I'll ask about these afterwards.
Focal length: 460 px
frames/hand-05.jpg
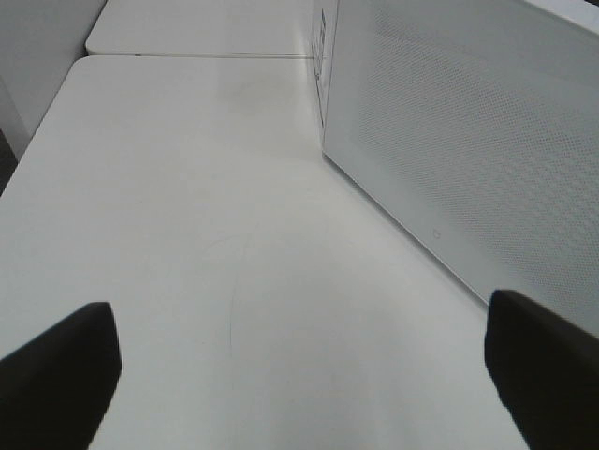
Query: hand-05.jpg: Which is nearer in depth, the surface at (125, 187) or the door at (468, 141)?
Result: the door at (468, 141)
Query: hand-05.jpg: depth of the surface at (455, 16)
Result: 321mm
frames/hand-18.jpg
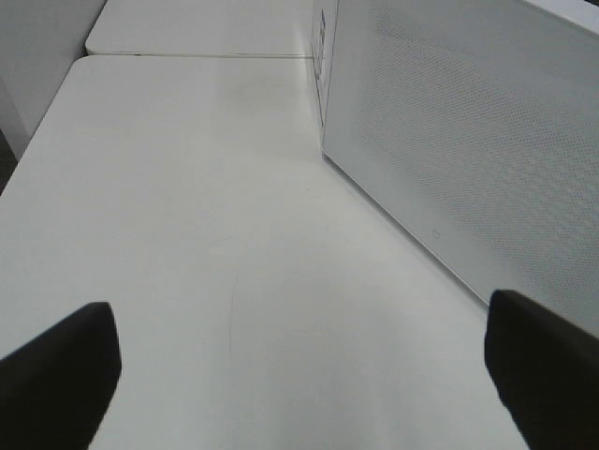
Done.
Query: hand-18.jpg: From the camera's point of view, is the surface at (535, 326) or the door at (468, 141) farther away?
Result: the door at (468, 141)
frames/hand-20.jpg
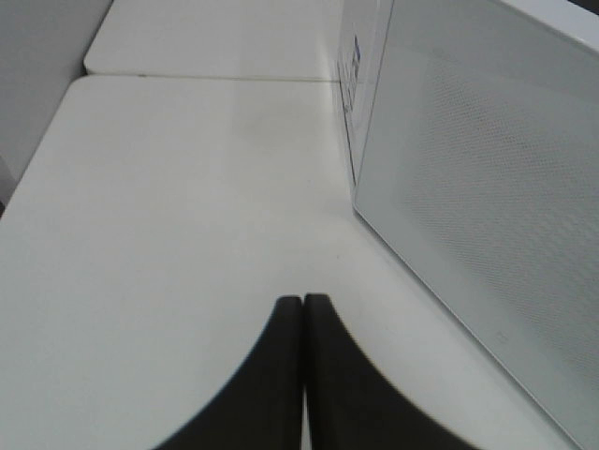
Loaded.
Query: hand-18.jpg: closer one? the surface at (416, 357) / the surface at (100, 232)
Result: the surface at (416, 357)
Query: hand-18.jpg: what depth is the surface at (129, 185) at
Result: 498mm
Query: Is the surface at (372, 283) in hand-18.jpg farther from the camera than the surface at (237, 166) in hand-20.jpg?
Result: no
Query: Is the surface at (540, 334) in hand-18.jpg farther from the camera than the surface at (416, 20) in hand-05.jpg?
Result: no
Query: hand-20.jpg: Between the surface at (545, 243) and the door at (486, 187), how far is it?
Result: 48mm
